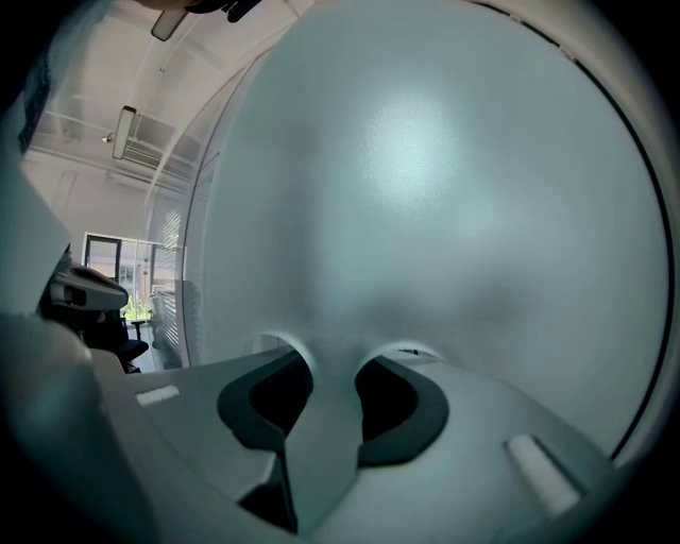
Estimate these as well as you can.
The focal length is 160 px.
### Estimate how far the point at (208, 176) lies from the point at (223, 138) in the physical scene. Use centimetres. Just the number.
13.6

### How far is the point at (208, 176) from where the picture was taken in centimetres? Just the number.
35.2

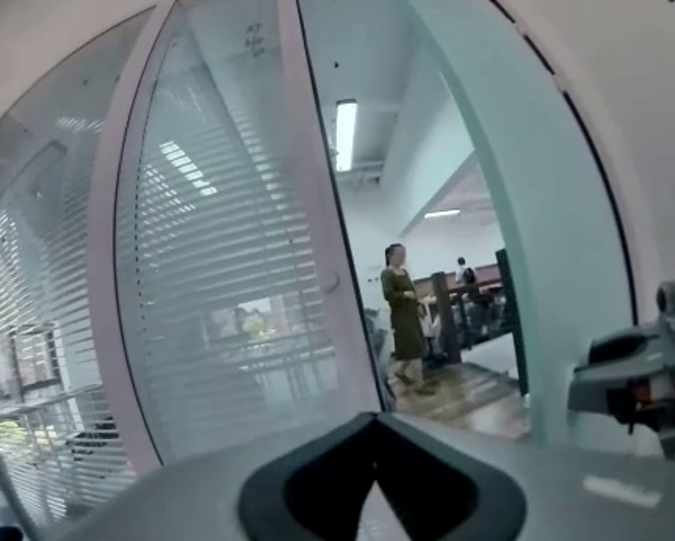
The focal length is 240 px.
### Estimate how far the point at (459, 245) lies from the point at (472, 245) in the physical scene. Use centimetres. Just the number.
20.4

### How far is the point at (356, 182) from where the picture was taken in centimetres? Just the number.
338.8

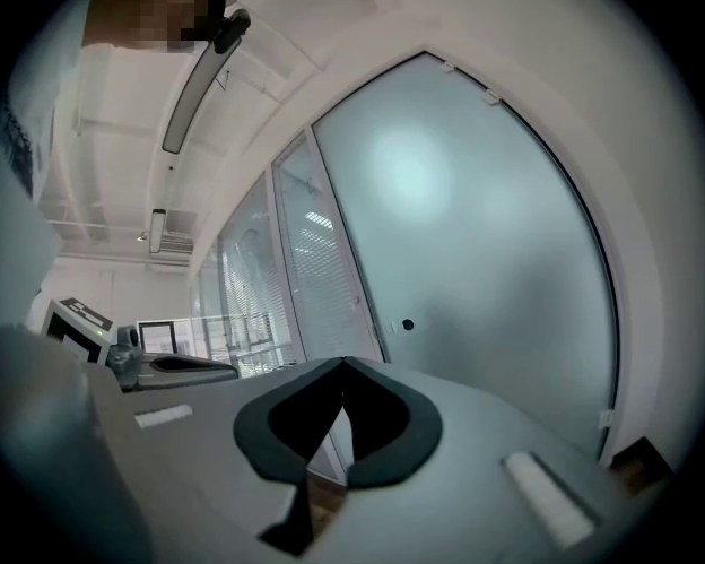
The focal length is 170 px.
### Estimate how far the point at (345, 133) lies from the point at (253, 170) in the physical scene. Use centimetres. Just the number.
92.2

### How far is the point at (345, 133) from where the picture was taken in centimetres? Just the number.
68.8

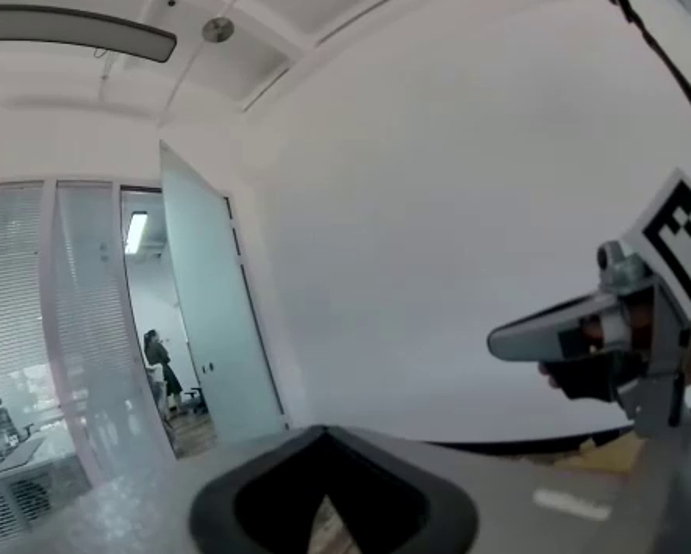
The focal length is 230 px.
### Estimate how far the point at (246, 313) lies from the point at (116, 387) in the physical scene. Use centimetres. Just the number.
93.9

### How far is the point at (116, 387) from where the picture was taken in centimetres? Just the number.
75.1

